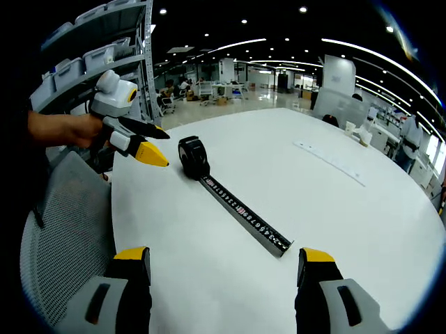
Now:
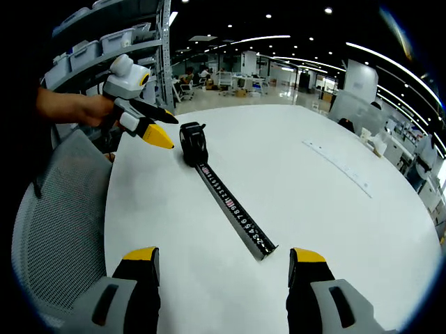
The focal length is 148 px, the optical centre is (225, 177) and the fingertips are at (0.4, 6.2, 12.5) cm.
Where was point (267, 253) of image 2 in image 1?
[285, 250]
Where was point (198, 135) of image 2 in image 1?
[200, 148]
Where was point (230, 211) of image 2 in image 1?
[243, 217]
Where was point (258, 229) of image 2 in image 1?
[273, 230]
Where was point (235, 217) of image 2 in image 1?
[249, 222]
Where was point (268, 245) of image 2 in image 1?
[284, 242]
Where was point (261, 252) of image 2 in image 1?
[280, 249]
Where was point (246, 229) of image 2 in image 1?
[261, 231]
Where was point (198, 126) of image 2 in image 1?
[197, 140]
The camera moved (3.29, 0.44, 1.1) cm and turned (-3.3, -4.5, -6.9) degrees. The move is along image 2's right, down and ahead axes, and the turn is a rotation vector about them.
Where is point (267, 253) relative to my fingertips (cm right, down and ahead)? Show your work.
Match in image 1: (285, 250)
Lens distortion: too large to triangulate
Depth by eye ≈ 16.9 cm
Right of the camera ≈ 5.5 cm
Down from the camera ≈ 9.9 cm
Offset = (right, down, depth) - fingertips = (5.5, 9.9, 16.9) - (0.4, 6.2, 12.5) = (5.1, 3.7, 4.4) cm
Between the fingers? no
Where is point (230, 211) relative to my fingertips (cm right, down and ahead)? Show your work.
Match in image 1: (243, 217)
Lens distortion: small
Corrected for the turn = (243, 217) rotated by (3.3, 4.5, 6.9) degrees = (250, 211)
Parallax in x = 250 - 230 = 20 px
Pixels from centre = 250 - 225 = 25 px
Depth = (focal length × move right - pixels from centre × move ahead) / parallax = (148 × 3.29 - 25 × 1.1) / 20 = (486.92 - 27.5) / 20 = 459.42 / 20 = 23.0 cm
Right of the camera = (x - centre x) × depth / focal length = (230 - 225) × 23.0 / 148 = 0.8 cm
Down from the camera = (y - centre y) × depth / focal length = (211 - 177) × 23.0 / 148 = 5.3 cm
Offset = (right, down, depth) - fingertips = (0.8, 5.3, 23.0) - (0.4, 6.2, 12.5) = (0.4, -0.9, 10.5) cm
Between the fingers? no
